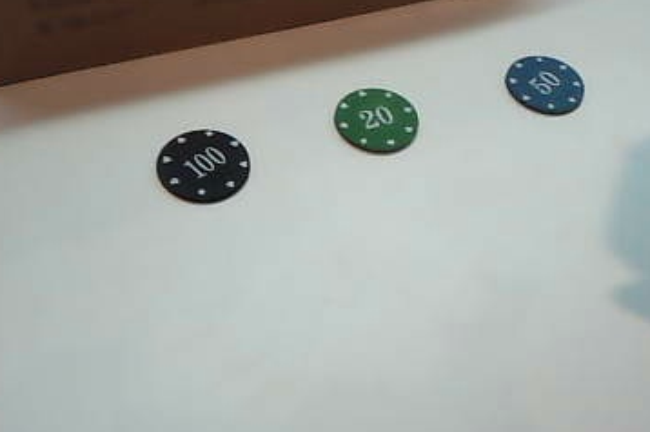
> 7 centimetres wide hole, the green chip at (x=374, y=118) pass or not
yes
> Depth reading at the green chip at (x=374, y=118) (centimeters)? Reply in plain English.
The camera is 37.2 centimetres from the green chip at (x=374, y=118).
> Does a 7 centimetres opening suffice to grasp the black chip at (x=204, y=166) across its width?
yes
> Need depth of the black chip at (x=204, y=166) from the camera. [centimeters] Reply in plain English.
It's about 34.5 centimetres away.
> what's the real distance the green chip at (x=374, y=118) to the black chip at (x=204, y=166)
[centimeters] Reply in plain English.
Around 8.0 centimetres, point to point.
